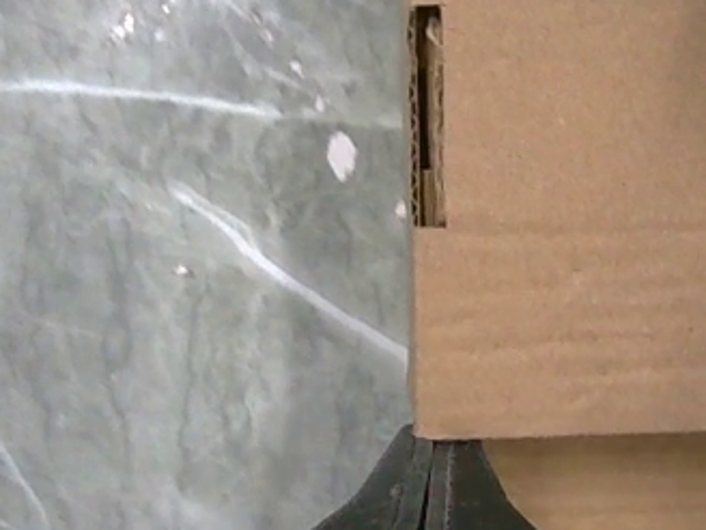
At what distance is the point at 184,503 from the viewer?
0.630 feet

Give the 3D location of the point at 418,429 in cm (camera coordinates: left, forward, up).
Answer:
(-1.0, 13.2, -2.4)

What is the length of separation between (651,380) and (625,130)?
3.5 cm

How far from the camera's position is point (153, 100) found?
7.30 inches

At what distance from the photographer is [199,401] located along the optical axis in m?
0.190

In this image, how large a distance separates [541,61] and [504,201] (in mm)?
20

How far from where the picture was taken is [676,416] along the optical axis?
129 millimetres

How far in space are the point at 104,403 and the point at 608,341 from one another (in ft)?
0.350

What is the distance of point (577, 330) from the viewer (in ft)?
0.424

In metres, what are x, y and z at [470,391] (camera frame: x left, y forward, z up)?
(-0.017, 0.131, -0.018)

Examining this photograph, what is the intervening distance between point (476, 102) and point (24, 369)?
0.111m

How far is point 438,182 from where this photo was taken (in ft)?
0.429

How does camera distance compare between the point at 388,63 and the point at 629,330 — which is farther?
the point at 388,63

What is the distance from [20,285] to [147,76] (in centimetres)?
4.7

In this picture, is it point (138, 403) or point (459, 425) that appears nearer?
point (459, 425)

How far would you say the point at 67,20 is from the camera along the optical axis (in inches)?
7.30

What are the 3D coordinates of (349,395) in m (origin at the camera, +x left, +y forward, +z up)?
(0.000, 0.187, -0.026)

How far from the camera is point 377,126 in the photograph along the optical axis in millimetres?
182

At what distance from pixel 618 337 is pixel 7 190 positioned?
0.122m

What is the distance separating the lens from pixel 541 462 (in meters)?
0.169

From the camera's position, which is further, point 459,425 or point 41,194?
point 41,194
